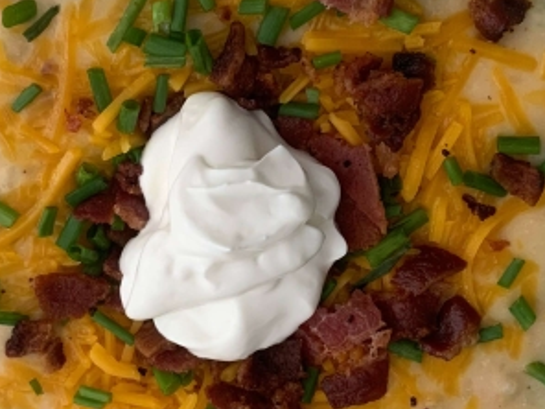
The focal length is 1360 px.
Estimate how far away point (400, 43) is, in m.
0.259
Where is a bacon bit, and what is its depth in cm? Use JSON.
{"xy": [352, 188], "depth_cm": 26.0}
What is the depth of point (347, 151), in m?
0.259
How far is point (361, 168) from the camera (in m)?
0.259
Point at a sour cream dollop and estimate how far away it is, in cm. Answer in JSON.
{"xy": [229, 233], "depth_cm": 24.5}
